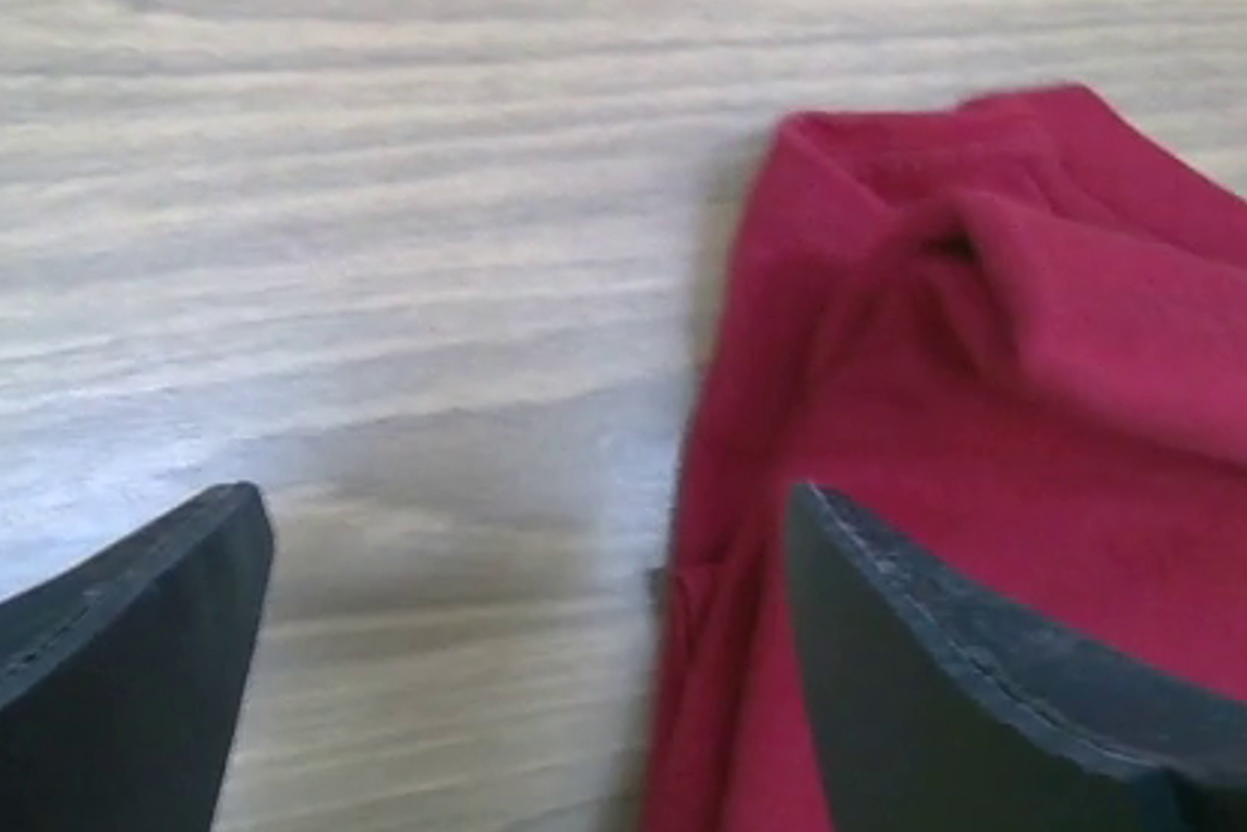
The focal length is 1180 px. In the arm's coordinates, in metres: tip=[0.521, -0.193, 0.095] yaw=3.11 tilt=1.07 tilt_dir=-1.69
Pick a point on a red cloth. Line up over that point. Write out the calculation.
Red cloth: pixel (1227, 446)
Going straight down, the gripper lands at: (479, 534)
Offset right in the image ≈ 0.136 m
Offset up in the image ≈ 0.015 m
Image right, in the arm's axes = (cos(yaw), sin(yaw)) = (cos(3.11), sin(3.11)) = (-1.000, 0.032)
Image up, in the arm's axes = (-sin(yaw), cos(yaw)) = (-0.032, -1.000)
Move = offset right * image right + offset up * image up = 0.136 * (-1.000, 0.032) + 0.015 * (-0.032, -1.000) = (-0.136, -0.011) m
Target = tip + move = (0.521, -0.193) + (-0.136, -0.011) = (0.385, -0.204) m
Length of the move = sqrt((-0.136)^2 + (-0.011)^2) = 0.136 m
Lined up to begin with (within 0.02 m)? 0.136 >= 0.02, so no
